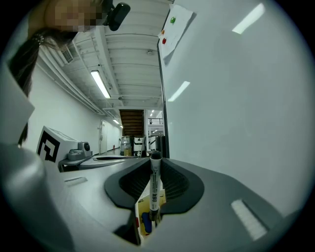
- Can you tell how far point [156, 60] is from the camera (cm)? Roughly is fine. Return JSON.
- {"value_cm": 134}
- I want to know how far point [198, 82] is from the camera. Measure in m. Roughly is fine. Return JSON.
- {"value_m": 0.10}
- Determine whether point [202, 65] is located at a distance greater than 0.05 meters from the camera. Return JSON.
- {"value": true}
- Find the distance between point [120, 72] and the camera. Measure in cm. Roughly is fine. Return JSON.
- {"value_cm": 155}
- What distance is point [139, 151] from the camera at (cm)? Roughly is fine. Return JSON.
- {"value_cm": 320}
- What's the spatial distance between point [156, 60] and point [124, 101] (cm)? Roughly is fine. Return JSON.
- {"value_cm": 211}
